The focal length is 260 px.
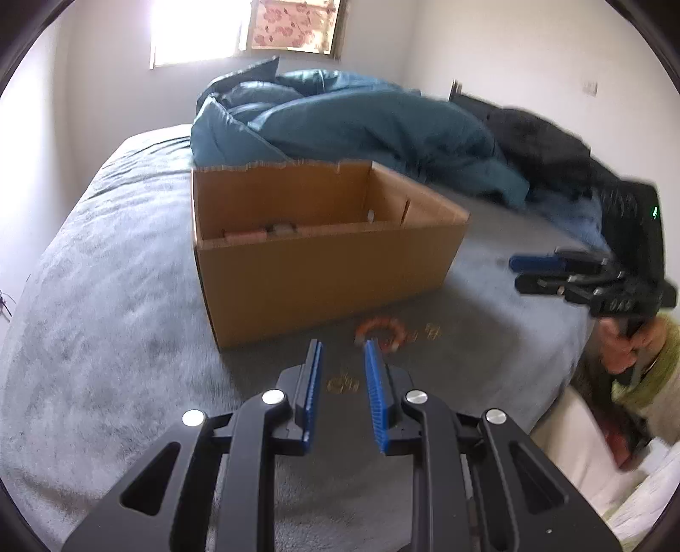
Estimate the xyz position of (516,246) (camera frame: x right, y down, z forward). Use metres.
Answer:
(0.429, -0.098, 0.529)

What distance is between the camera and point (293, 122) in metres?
0.51

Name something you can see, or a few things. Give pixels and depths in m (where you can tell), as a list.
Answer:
- orange bead bracelet [381, 333]
- pink watch [259, 232]
- cardboard box [327, 271]: 0.218 m
- grey bed cover [106, 322]

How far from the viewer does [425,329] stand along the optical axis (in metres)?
0.28

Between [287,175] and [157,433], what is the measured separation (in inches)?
14.21

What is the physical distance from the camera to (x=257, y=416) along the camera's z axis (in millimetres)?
68

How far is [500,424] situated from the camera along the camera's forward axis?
0.06m

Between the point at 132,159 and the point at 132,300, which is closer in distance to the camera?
the point at 132,300

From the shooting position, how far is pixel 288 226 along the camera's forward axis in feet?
1.27

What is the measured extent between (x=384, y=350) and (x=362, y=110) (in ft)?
1.82

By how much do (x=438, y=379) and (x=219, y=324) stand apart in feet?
0.67

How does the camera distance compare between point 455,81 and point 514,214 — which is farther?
point 455,81

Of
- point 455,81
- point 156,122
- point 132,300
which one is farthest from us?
point 455,81

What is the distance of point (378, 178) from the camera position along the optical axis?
0.41 m

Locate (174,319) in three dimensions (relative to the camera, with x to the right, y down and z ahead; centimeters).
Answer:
(-17.0, 3.4, 22.8)

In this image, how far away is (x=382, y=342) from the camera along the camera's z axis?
0.855ft

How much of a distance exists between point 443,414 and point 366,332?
7.87 inches

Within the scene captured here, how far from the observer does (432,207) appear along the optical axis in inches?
13.07
